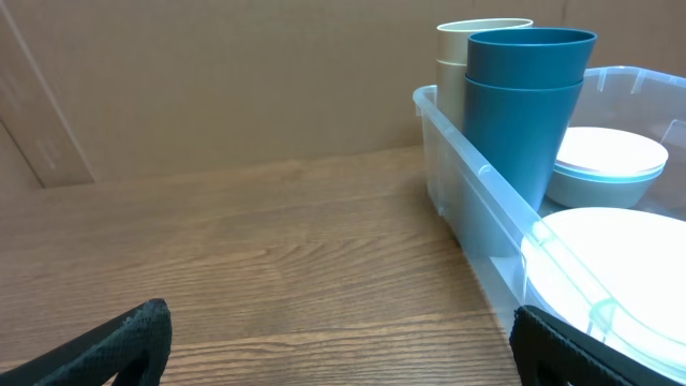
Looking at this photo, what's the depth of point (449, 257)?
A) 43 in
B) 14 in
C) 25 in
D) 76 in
B) 14 in
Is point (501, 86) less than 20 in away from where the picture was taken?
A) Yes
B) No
A) Yes
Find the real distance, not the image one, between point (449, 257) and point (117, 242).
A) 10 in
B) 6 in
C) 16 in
C) 16 in
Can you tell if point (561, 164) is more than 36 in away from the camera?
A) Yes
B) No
B) No
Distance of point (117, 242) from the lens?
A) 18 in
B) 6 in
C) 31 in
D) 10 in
A) 18 in
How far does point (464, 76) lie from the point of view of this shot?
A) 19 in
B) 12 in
B) 12 in
